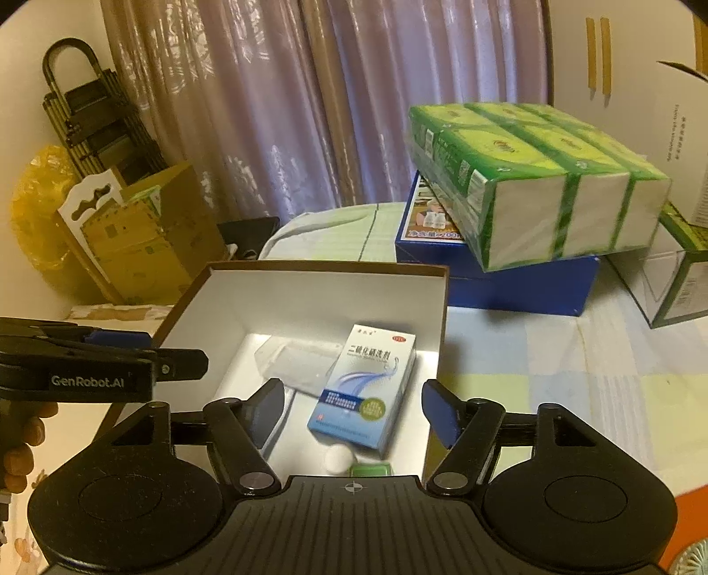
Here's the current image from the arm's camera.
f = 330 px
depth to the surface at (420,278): 0.27m
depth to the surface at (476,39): 0.81m
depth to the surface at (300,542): 0.04m
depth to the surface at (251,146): 1.33m
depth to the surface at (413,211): 0.38m
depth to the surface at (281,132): 1.27m
